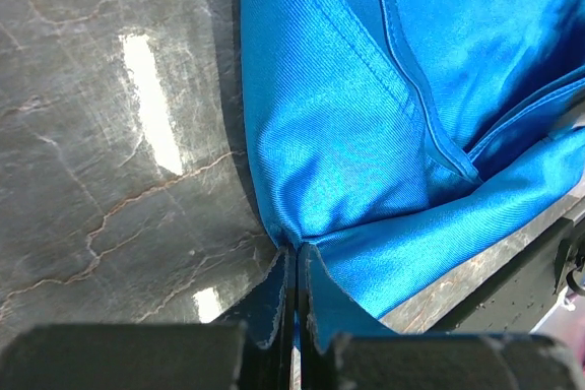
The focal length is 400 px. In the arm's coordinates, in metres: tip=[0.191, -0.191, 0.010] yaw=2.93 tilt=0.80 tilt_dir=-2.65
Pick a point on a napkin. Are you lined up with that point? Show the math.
Napkin: at (377, 113)
Where the gripper would land if lowered straight down: (291, 250)
Error right in the image ≈ 0.039 m
Error up in the image ≈ 0.047 m
Image right, in the arm's axes = (cos(yaw), sin(yaw)) = (cos(2.93), sin(2.93)) = (-0.978, 0.210)
Image up, in the arm's axes = (-sin(yaw), cos(yaw)) = (-0.210, -0.978)
Move = error right · image right + error up · image up = 0.039 · (-0.978, 0.210) + 0.047 · (-0.210, -0.978) = (-0.048, -0.038) m
New position = tip + move = (0.191, -0.191) + (-0.048, -0.038) = (0.143, -0.229) m
Distance to move = √((-0.048)² + (-0.038)²) = 0.061 m
Lined up (within 0.02 m)? 0.061 ≥ 0.02, so no
